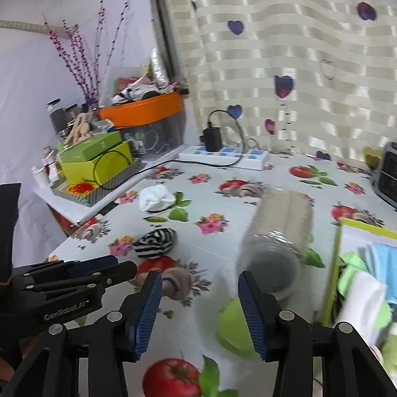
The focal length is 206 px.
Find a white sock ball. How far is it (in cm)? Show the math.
Pixel: (155, 198)
Opposite edges: (139, 201), (173, 194)
Span in the image = sqrt((173 - 139)**2 + (201 - 194)**2) = 35 px
Physical span ~ 6.9 cm
Distance from the camera = focal length * physical span / span in the image = 206 * 6.9 / 35 = 40.6 cm
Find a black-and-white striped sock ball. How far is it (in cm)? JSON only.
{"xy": [155, 242], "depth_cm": 30.6}
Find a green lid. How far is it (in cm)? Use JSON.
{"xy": [233, 330], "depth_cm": 15.6}
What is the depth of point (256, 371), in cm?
16.7
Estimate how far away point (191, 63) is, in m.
0.493
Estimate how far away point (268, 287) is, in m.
0.185
